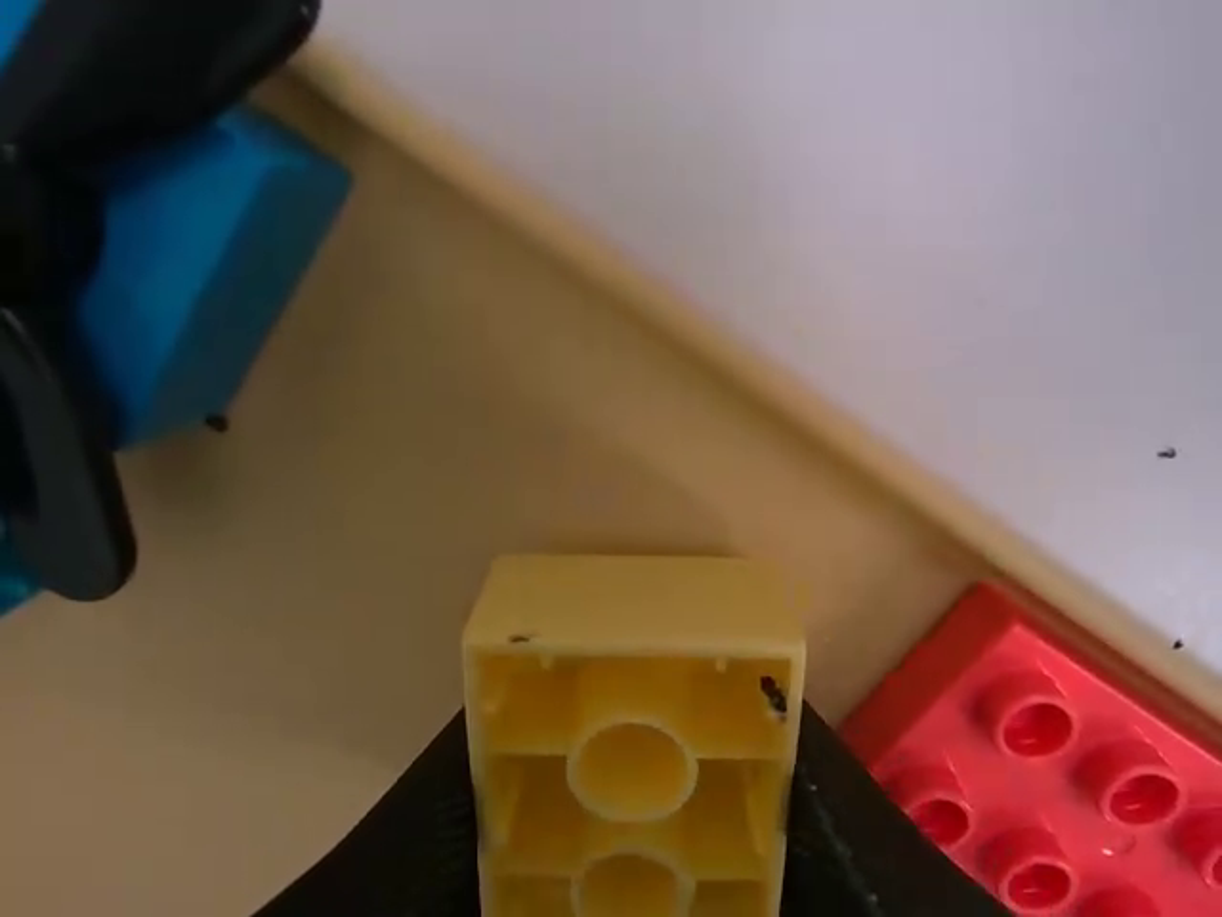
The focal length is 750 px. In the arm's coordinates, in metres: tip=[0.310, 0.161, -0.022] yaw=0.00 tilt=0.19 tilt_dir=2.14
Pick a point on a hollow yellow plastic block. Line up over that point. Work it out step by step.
Hollow yellow plastic block: pixel (634, 608)
Where the gripper would land: (631, 736)
Error right in the picture: about 0.002 m
Error up in the picture: about 0.023 m
Picture right, in the arm's axes = (cos(yaw), sin(yaw)) = (cos(0.00), sin(0.00)) = (1.000, 0.000)
Picture up, in the arm's axes = (-sin(yaw), cos(yaw)) = (0.000, 1.000)
Move = error right * picture right + error up * picture up = 0.002 * (1.000, 0.000) + 0.023 * (0.000, 1.000) = (0.002, 0.023) m
Goal = tip + move = (0.310, 0.161) + (0.002, 0.023) = (0.312, 0.184) m
Length of the move = sqrt(0.002^2 + 0.023^2) = 0.023 m
Lined up before moving (within 0.02 m)? 0.023 >= 0.02, so no
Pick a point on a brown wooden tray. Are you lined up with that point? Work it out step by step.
Brown wooden tray: pixel (480, 423)
Where the gripper would land: (631, 736)
Error right in the picture: about -0.018 m
Error up in the picture: about 0.040 m
Picture right, in the arm's axes = (cos(yaw), sin(yaw)) = (cos(0.00), sin(0.00)) = (1.000, 0.000)
Picture up, in the arm's axes = (-sin(yaw), cos(yaw)) = (0.000, 1.000)
Move = error right * picture right + error up * picture up = -0.018 * (1.000, 0.000) + 0.040 * (0.000, 1.000) = (-0.018, 0.040) m
Goal = tip + move = (0.310, 0.161) + (-0.018, 0.040) = (0.292, 0.201) m
Length of the move = sqrt((-0.018)^2 + 0.040^2) = 0.044 m
Lined up (within 0.02 m)? 0.044 >= 0.02, so no
